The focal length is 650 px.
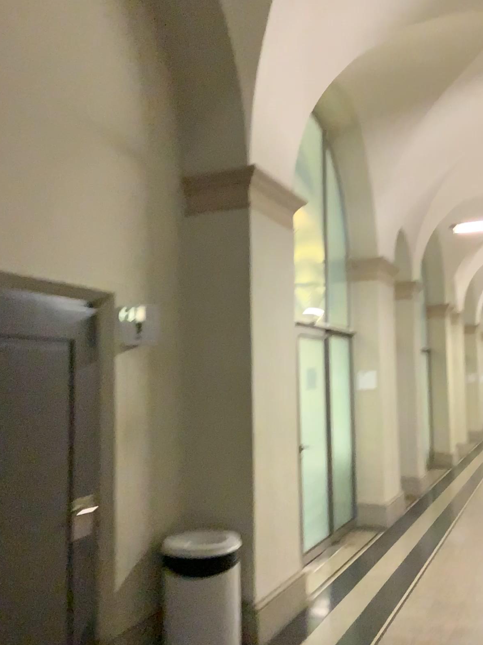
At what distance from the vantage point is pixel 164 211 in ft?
14.3

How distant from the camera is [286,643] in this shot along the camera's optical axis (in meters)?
4.19

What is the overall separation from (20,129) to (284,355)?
93.0 inches

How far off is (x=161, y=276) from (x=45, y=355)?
3.84ft

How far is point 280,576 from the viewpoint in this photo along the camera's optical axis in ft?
15.4

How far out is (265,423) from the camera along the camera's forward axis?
4.37 meters

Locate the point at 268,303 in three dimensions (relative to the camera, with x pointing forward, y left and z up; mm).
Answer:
(4509, -188, 130)

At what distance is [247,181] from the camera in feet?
14.3

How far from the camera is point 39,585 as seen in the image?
318cm

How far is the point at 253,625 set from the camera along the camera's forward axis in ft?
13.4

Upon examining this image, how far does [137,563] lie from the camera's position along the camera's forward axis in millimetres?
3733

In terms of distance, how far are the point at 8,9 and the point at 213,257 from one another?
183 cm

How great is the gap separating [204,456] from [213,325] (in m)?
0.85

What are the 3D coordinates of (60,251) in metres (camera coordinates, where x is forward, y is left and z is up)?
(3.35, 0.92, 0.36)

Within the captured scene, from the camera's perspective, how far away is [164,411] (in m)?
4.19

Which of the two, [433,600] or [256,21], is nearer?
[256,21]

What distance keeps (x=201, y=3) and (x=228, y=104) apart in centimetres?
60

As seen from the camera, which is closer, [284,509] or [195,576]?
[195,576]

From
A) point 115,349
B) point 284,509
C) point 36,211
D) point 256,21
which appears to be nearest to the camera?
point 36,211

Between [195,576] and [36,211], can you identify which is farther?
[195,576]

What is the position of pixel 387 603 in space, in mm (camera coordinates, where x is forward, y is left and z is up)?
(4808, -1097, -2107)

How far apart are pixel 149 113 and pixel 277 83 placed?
996 mm

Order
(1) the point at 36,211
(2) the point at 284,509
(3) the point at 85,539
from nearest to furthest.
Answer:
(1) the point at 36,211 < (3) the point at 85,539 < (2) the point at 284,509
